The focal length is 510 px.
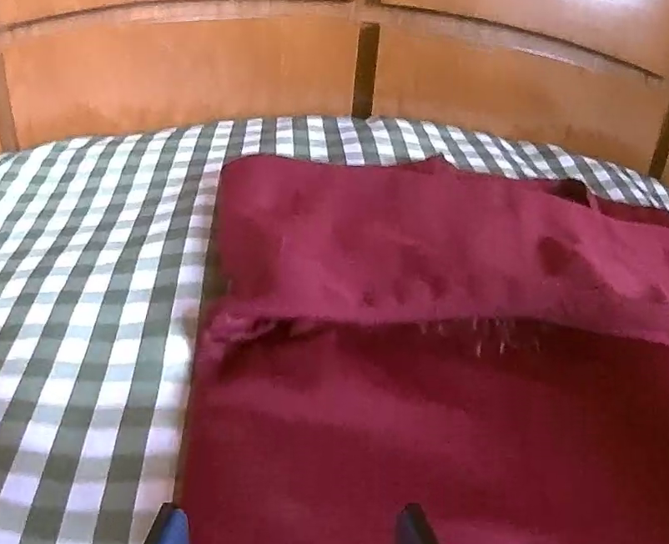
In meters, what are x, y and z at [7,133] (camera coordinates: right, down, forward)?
(-0.356, -0.178, 0.486)

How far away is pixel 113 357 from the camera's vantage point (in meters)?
0.234

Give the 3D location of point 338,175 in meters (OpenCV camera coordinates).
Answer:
(0.003, -0.063, 0.335)

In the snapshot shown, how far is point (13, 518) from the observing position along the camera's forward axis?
0.496 ft

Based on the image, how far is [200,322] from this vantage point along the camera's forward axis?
0.257m

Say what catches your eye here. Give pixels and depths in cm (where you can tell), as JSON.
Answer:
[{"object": "band", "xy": [460, 259]}, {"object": "dark red garment", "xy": [502, 467], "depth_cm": 18.4}]

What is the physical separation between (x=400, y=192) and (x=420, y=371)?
13.5 centimetres

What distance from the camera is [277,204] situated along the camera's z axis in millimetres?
303

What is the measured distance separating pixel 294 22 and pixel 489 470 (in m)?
0.445

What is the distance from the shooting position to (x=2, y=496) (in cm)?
15.8

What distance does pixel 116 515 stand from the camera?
16.1 cm

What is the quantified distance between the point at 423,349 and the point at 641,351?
134 mm

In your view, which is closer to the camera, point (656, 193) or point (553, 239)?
point (553, 239)

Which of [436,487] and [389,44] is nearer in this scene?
[436,487]

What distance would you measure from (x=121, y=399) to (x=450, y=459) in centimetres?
14.4

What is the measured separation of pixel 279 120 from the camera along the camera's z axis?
491 millimetres

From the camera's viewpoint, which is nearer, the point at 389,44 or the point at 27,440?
the point at 27,440

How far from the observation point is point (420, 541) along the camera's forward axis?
0.292ft
